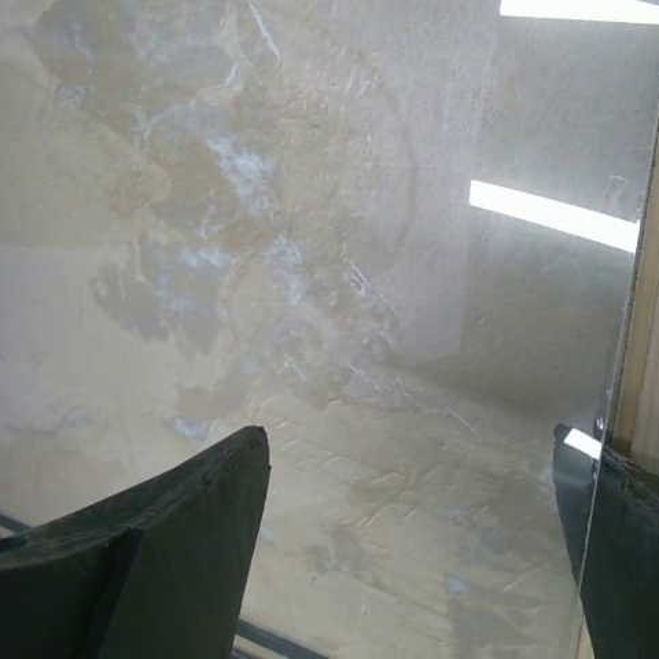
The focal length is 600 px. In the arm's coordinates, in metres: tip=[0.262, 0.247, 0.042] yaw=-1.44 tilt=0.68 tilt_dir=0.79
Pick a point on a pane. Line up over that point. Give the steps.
Pane: pixel (278, 206)
Spot straight below the gripper: (448, 406)
Gap right in the image ≈ -0.053 m
Gap up in the image ≈ 0.053 m
Image right, in the arm's axes = (cos(yaw), sin(yaw)) = (cos(-1.44), sin(-1.44)) = (0.130, -0.991)
Image up, in the arm's axes = (-sin(yaw), cos(yaw)) = (0.991, 0.130)
Move = gap right × image right + gap up × image up = -0.053 × (0.130, -0.991) + 0.053 × (0.991, 0.130) = (0.046, 0.059) m
Target = tip + move = (0.262, 0.247) + (0.046, 0.059) = (0.308, 0.306) m
Length of the move = √(0.046² + 0.059²) = 0.075 m
Lined up already (within 0.02 m)? 0.075 ≥ 0.02, so no
